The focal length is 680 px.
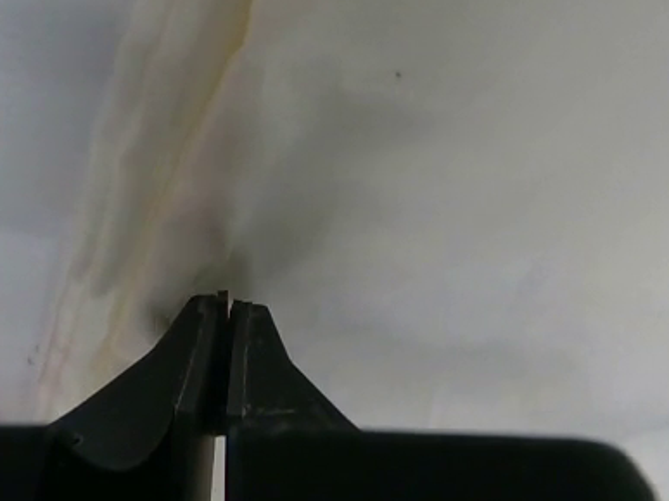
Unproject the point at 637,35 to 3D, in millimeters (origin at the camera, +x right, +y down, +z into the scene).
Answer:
(57, -41, 135)

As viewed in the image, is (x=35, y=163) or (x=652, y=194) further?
(x=652, y=194)

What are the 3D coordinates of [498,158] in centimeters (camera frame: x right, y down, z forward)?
(3.4, -1.9, 14.6)

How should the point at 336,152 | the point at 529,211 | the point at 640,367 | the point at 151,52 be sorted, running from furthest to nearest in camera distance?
1. the point at 640,367
2. the point at 529,211
3. the point at 336,152
4. the point at 151,52

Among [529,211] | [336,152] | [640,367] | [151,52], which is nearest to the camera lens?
[151,52]

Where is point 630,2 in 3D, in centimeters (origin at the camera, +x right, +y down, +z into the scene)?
(5.4, -4.5, 13.0)

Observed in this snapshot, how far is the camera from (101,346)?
6.07 inches

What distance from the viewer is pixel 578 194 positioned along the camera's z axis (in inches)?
6.24

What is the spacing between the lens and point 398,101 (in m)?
0.131

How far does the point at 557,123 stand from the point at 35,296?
0.382ft

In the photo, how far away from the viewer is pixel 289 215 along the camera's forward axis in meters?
0.142

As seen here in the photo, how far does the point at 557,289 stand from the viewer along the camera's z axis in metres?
0.178

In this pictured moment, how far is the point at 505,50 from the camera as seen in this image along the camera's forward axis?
130mm

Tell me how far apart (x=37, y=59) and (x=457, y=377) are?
13.6 centimetres

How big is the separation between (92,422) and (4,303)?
78mm

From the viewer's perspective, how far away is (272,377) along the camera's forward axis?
9.9 centimetres

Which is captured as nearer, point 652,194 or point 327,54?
point 327,54

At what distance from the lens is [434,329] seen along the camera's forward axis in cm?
17.7

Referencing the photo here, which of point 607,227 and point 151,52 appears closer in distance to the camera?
point 151,52

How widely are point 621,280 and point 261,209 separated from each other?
98 mm

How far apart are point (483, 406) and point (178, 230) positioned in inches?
4.42

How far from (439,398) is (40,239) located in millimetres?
118

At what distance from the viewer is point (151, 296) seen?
0.147 metres
